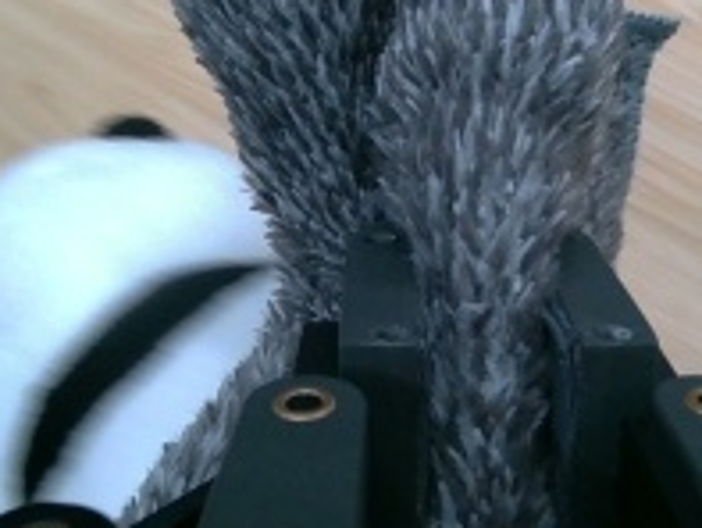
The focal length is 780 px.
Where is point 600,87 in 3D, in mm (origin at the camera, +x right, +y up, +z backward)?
(30, 21, -89)

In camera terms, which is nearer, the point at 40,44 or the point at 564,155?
the point at 564,155

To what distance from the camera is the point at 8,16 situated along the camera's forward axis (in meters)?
0.441

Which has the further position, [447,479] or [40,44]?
[40,44]

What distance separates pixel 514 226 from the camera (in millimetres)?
85

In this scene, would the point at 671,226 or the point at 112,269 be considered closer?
the point at 112,269

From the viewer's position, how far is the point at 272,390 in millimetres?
73

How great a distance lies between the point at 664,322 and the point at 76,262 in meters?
0.210

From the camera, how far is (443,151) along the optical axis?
3.48 inches

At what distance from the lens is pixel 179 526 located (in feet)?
0.229

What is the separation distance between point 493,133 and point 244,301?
0.140 metres

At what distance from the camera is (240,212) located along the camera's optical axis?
0.232 metres

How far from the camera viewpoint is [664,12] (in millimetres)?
357

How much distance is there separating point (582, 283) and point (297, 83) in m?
0.048

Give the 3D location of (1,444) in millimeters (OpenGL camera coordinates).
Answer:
(-96, -49, -221)

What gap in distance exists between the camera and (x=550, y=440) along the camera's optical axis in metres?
0.083

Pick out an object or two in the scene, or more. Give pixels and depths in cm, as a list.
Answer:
- shaggy grey cloth (450, 76): 8.9 cm
